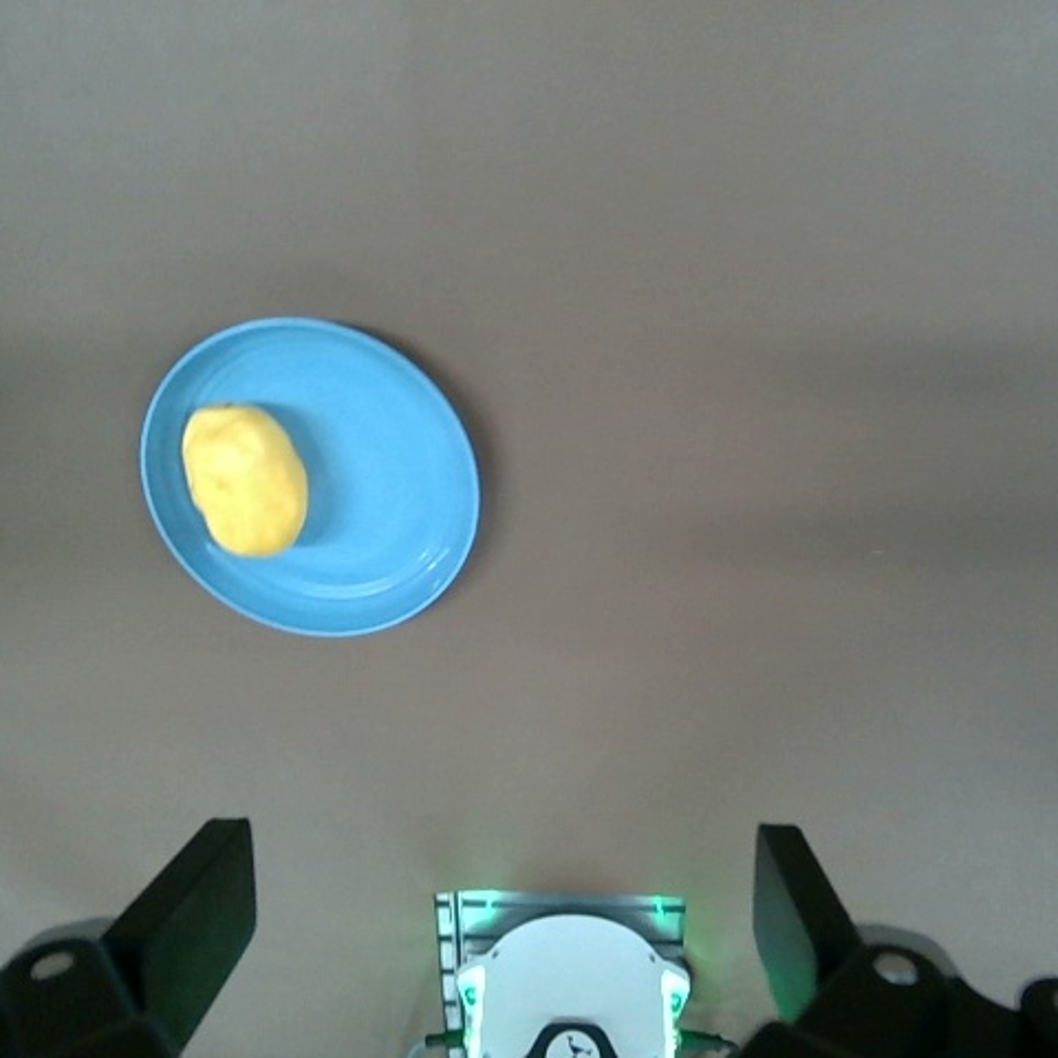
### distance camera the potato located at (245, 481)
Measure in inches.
18.3in

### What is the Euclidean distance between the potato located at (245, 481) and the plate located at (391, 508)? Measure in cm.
8.8cm

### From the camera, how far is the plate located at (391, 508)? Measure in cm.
51.8cm

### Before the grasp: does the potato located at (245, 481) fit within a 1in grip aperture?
No

